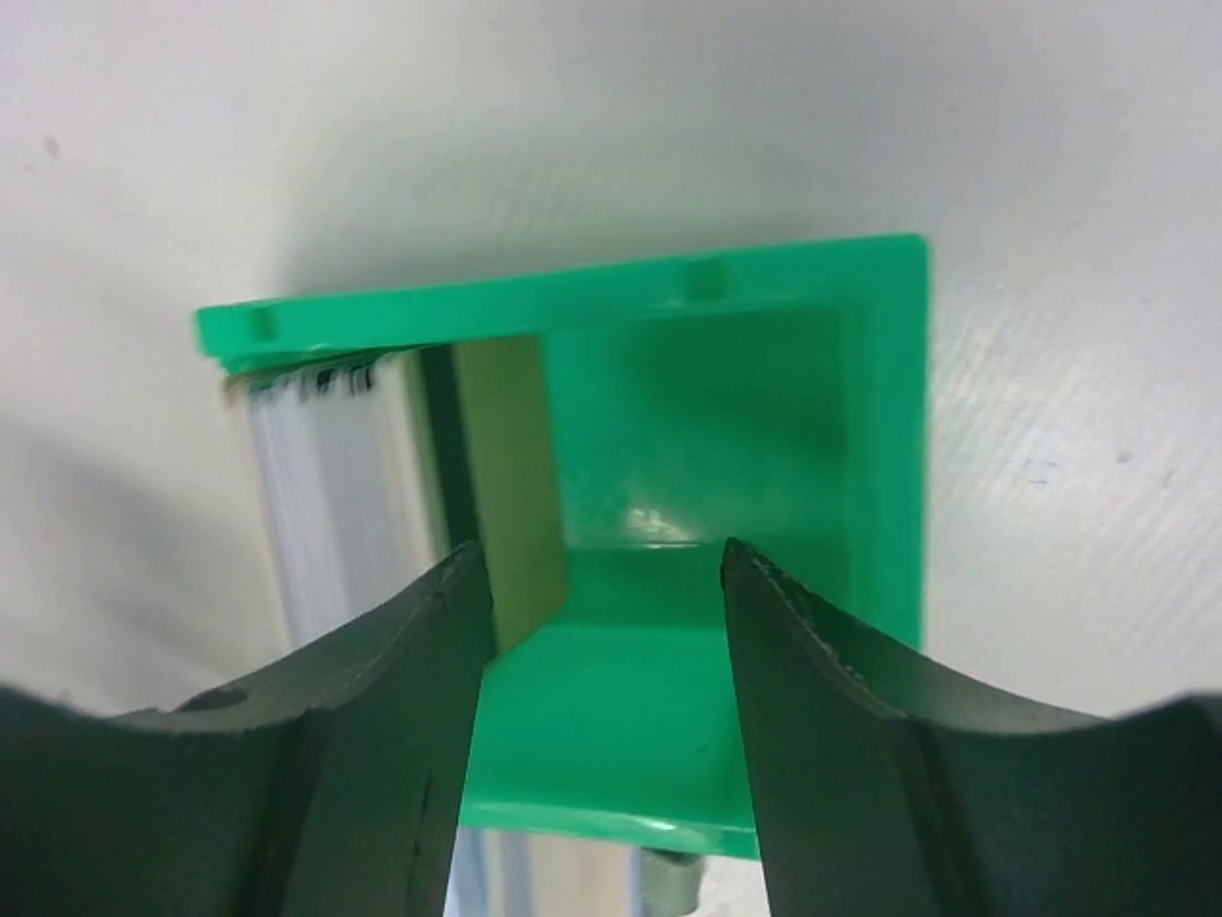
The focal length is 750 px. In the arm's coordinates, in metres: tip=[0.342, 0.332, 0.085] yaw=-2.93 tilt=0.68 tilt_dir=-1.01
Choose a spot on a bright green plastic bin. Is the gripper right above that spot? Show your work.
Bright green plastic bin: at (736, 392)
Where the gripper would land: (673, 471)
Gap right in the picture ~ 0.016 m
Gap up in the picture ~ 0.024 m
Picture right, in the arm's axes = (cos(yaw), sin(yaw)) = (cos(-2.93), sin(-2.93)) = (-0.978, -0.210)
Picture up, in the arm's axes = (-sin(yaw), cos(yaw)) = (0.210, -0.978)
Move = gap right * picture right + gap up * picture up = 0.016 * (-0.978, -0.210) + 0.024 * (0.210, -0.978) = (-0.011, -0.027) m
Goal = tip + move = (0.342, 0.332) + (-0.011, -0.027) = (0.331, 0.305) m
Distance to move = sqrt((-0.011)**2 + (-0.027)**2) = 0.029 m
Lined up (within 0.02 m)? 0.029 >= 0.02, so no
